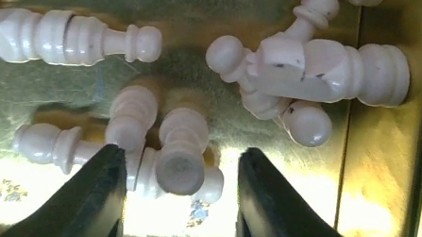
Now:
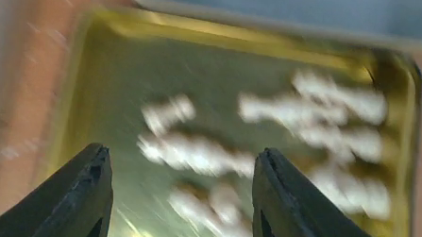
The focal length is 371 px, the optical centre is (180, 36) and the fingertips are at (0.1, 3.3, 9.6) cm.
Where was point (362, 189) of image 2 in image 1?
[354, 60]
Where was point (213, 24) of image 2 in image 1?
out of view
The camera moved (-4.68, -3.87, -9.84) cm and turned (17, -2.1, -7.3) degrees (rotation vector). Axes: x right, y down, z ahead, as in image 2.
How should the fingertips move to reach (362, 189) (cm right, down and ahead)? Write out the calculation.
In image 1: (354, 60)
Lens distortion: small, but the shift is too small to rely on once the turn is undone
Depth ~ 18.2 cm
Right of the camera ~ 9.1 cm
Down from the camera ~ 7.6 cm
From the fingertips = (right, down, depth) - fingertips = (9.1, 7.6, 18.2) - (0.1, 3.3, 9.6) = (9.0, 4.3, 8.6) cm
Between the fingers? no
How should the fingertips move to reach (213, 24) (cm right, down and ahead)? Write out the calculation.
In image 1: out of view, so can't triangulate
Depth ~ 18.3 cm
Right of the camera = (x - centre x) * depth / focal length = (213 - 180) * 18.3 / 371 = 1.6 cm
Down from the camera = (y - centre y) * depth / focal length = (24 - 36) * 18.3 / 371 = -0.6 cm
From the fingertips = (right, down, depth) - fingertips = (1.6, -0.6, 18.3) - (0.1, 3.3, 9.6) = (1.5, -3.9, 8.7) cm
Between the fingers? no
